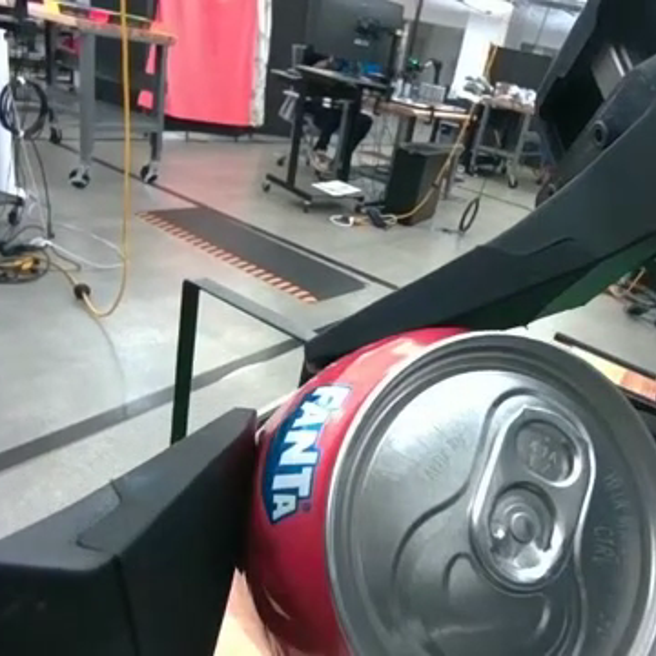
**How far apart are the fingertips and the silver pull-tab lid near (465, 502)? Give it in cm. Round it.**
4 cm

